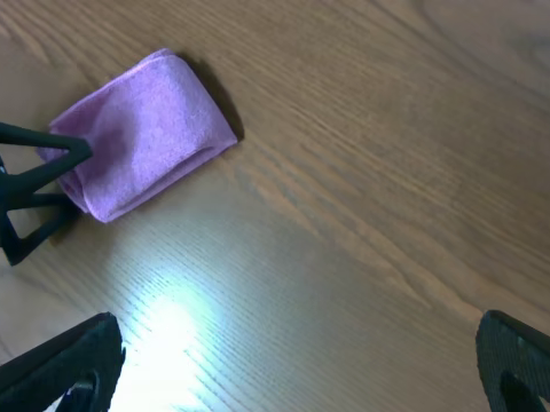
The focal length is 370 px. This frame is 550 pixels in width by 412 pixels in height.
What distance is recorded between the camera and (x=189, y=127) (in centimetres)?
31.7

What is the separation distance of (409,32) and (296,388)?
13.22 inches

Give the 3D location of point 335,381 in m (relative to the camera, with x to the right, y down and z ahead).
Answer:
(0.051, 0.148, 0.309)

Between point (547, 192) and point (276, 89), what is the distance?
0.833ft

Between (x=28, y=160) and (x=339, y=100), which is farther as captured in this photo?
(x=28, y=160)

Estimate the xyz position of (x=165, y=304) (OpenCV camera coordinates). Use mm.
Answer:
(-99, 90, 344)

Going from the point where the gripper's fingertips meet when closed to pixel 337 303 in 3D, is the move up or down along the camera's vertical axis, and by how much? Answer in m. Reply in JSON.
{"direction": "down", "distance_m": 0.050}

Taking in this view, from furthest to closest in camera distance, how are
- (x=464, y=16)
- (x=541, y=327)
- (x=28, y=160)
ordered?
(x=28, y=160)
(x=464, y=16)
(x=541, y=327)

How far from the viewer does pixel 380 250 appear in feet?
1.041

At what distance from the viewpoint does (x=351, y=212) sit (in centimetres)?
32.6

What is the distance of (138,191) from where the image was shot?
321 mm

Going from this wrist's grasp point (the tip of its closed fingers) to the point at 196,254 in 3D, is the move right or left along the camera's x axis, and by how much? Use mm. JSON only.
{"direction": "left", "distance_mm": 76}

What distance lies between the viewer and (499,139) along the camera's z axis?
312 mm

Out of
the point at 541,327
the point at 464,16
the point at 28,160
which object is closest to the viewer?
the point at 541,327

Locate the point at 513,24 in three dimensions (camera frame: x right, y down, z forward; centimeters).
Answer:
(21.7, -16.5, 32.3)

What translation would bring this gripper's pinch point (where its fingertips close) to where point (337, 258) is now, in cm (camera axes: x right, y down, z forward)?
(5.0, 1.1, 22.8)

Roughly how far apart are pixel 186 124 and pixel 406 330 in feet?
0.830

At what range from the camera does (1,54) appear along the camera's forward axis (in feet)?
1.360

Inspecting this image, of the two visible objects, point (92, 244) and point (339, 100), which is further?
point (92, 244)

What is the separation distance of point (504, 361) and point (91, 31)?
0.458m

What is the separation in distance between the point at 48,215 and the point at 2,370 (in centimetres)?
35.6

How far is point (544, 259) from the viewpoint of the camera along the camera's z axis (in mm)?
293

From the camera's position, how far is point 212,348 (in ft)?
1.087

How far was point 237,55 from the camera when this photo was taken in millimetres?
366

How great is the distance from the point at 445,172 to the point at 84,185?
1.036ft

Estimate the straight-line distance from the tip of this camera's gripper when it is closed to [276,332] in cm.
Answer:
24.1
